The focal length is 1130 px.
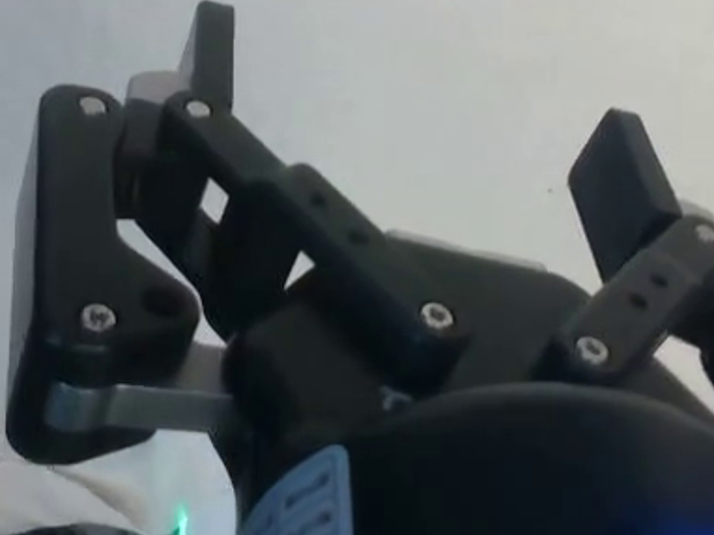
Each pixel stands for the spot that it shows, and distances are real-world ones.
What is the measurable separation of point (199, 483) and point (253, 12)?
38.8 centimetres

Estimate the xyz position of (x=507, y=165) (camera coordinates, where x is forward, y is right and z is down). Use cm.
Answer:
(62.6, 8.2, -5.6)

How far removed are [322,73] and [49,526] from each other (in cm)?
47.0

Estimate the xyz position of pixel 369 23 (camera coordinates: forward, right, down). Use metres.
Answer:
(0.554, 0.006, -0.119)

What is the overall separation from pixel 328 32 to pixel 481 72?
81 mm

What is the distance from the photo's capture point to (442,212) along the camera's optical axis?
2.137 feet

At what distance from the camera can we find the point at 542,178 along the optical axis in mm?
634

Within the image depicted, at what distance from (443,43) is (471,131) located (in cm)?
6.0

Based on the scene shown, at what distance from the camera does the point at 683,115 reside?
1.977 feet

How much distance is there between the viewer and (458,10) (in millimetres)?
550

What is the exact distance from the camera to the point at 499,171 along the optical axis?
0.63 m

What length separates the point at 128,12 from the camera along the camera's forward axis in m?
0.55

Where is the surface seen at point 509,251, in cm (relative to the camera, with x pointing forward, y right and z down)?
(67.6, 8.9, -0.9)

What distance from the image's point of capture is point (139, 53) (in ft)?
1.85

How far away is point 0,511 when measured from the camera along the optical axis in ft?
2.78

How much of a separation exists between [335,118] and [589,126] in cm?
13.3

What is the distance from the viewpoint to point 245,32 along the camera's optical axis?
1.823 ft
